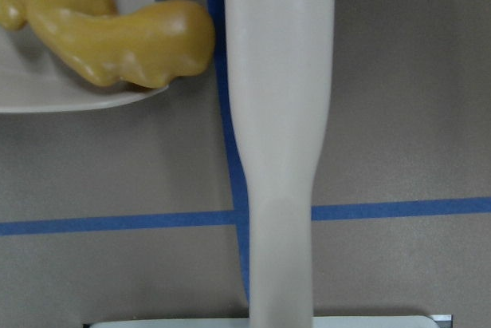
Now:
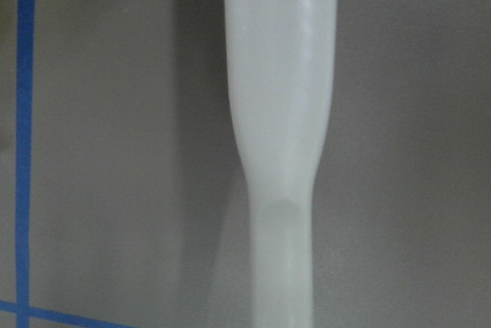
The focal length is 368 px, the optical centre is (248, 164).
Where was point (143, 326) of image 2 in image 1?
[402, 196]
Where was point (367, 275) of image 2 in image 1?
out of view
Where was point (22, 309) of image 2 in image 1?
[242, 215]
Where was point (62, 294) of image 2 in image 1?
hidden
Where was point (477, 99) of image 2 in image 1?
out of view
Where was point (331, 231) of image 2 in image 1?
out of view
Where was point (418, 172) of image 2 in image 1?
out of view
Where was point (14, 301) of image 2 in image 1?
[231, 206]
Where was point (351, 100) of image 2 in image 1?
out of view
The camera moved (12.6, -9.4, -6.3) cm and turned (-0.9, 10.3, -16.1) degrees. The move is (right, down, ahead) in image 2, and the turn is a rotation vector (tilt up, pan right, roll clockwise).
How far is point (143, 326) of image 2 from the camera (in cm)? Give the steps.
Same point in image 1: (402, 196)
Lens distortion: small
Corrected for the turn = (402, 196) rotated by (0.9, -10.3, 16.1) degrees = (317, 219)
Disparity in x = 317 − 143 = 174 px
Pixels from centre = 317 − 248 = 69 px
Depth = (focal length × move right − pixels from centre × move ahead) ÷ disparity = (368 × 12.6 − 69 × (-6.3)) ÷ 174 = (4636.8 − (-434.7)) ÷ 174 = 5071.5 ÷ 174 = 29.1 cm
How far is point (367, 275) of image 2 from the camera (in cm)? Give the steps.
Same point in image 1: out of view, so can't triangulate
Depth ≈ 26.9 cm
